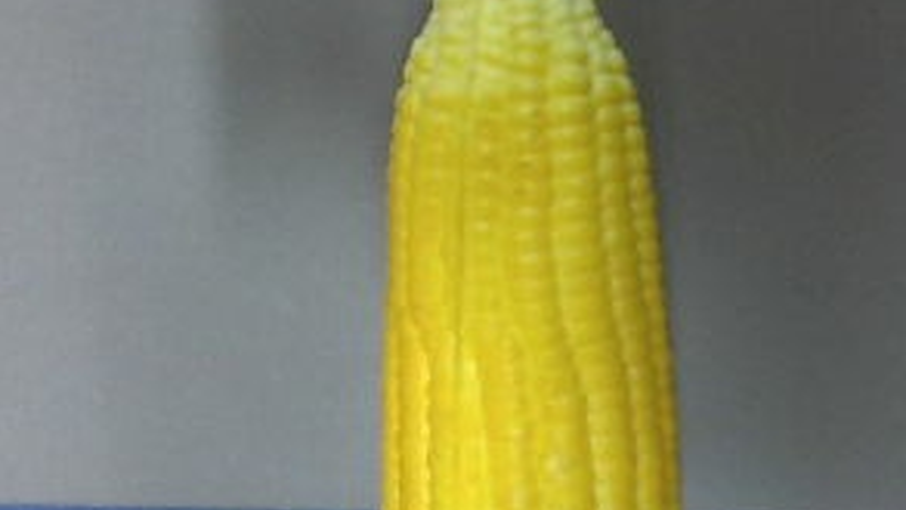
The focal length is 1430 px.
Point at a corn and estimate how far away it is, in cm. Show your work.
Position in the image: (530, 465)
Edge pixels: (387, 370), (668, 359)
Apparent span = sqrt((668 - 387)^2 + (370 - 359)^2) = 281 px
Real span: about 4.5 cm
Distance from the camera = focal length * real span / apparent span = 1430 * 4.5 / 281 = 22.9 cm
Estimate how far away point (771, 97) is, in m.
0.261
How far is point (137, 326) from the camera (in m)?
0.264
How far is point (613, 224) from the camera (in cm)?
22.5
